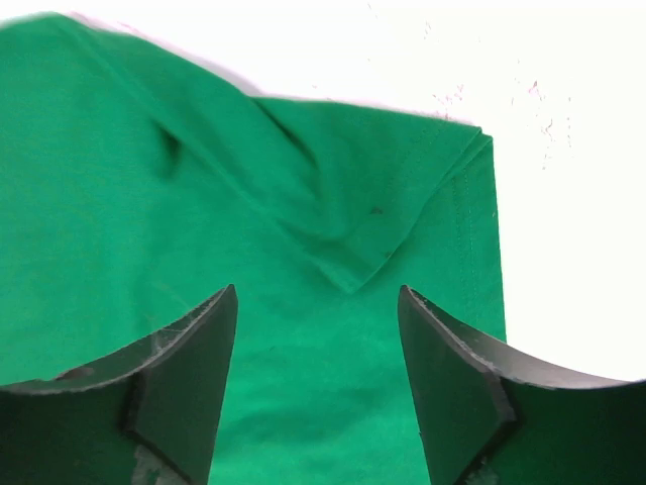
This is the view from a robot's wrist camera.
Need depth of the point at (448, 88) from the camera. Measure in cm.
Approximately 19.3 centimetres
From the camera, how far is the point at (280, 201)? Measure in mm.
Approximately 206 millimetres
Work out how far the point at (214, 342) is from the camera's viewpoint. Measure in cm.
Approximately 11.9 centimetres
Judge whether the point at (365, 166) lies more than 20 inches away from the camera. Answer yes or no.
No
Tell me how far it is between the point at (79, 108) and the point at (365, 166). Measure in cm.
Approximately 15.1 centimetres
